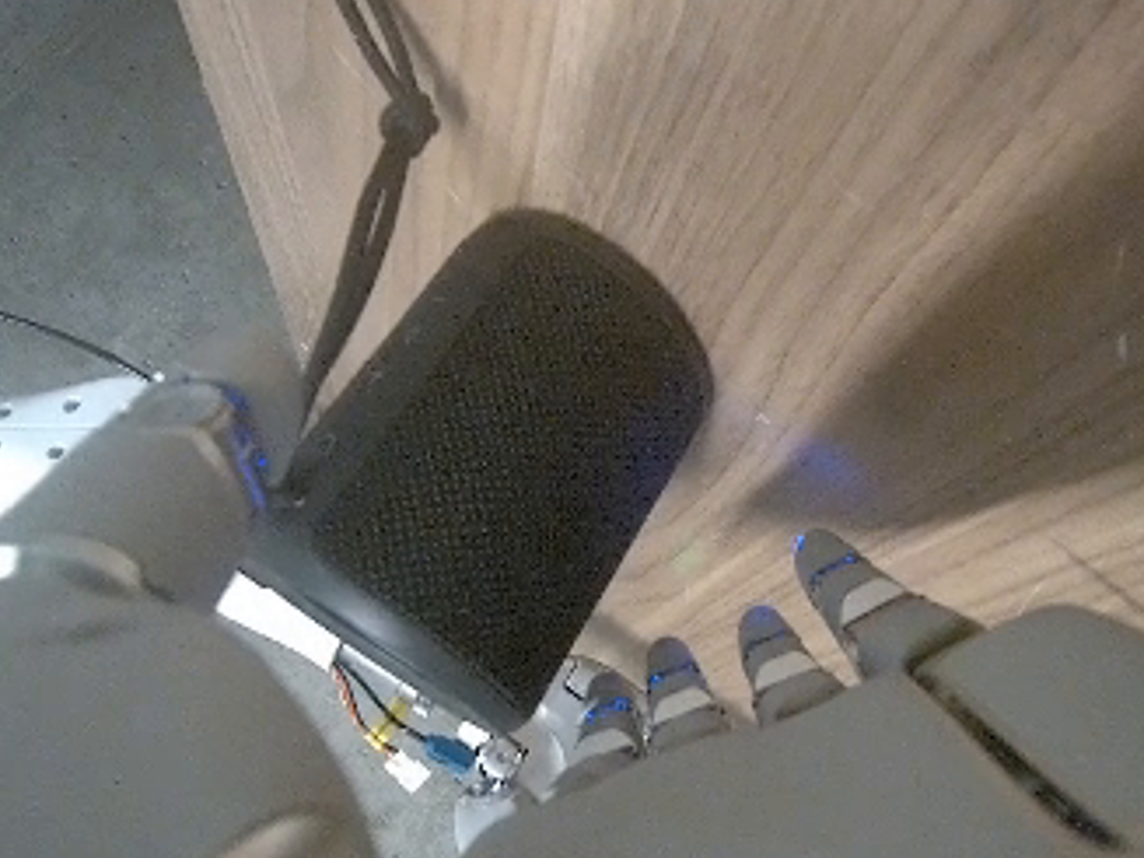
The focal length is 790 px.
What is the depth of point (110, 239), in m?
0.949
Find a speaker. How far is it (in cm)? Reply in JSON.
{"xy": [488, 457], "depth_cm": 17.8}
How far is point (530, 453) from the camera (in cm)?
18.2
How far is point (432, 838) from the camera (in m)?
0.901
